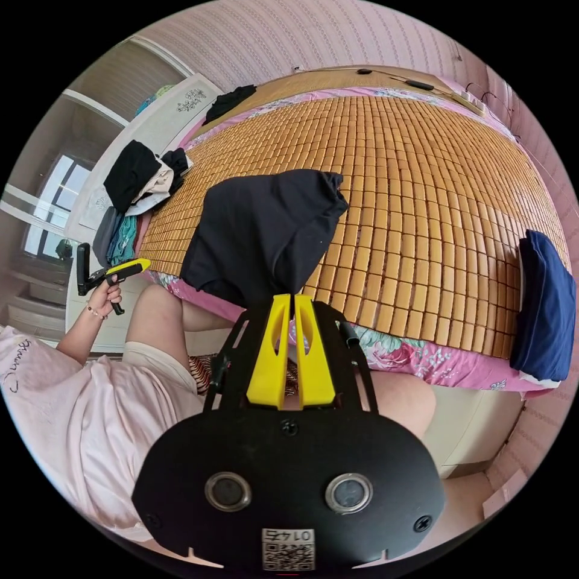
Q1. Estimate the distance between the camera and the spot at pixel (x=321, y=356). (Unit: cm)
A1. 7.4

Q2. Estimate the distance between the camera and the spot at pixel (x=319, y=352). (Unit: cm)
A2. 7.6

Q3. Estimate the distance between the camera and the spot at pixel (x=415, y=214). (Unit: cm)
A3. 20.9

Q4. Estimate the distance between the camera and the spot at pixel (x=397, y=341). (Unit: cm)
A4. 19.9

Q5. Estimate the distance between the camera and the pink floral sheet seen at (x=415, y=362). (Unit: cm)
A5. 18.9

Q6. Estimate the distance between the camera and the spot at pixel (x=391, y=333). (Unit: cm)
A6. 20.1

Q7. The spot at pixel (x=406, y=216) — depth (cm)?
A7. 21.4

